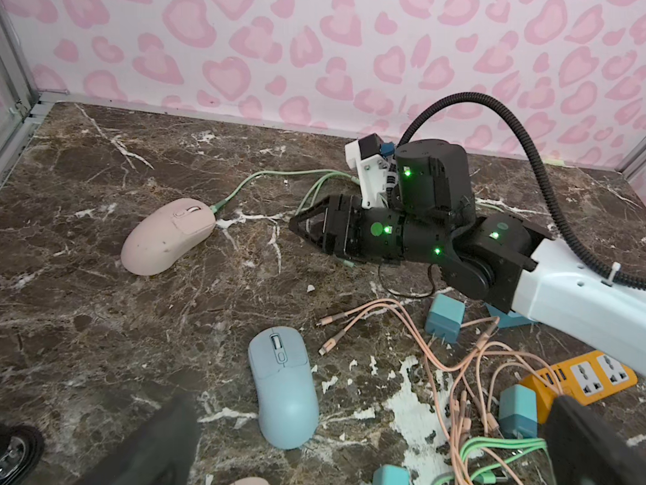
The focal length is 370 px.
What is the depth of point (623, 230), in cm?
72.8
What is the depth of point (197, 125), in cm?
59.1
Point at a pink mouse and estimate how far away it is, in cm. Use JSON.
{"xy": [180, 225], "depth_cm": 43.7}
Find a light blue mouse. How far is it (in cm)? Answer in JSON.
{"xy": [278, 357], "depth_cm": 37.7}
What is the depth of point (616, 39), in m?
0.65
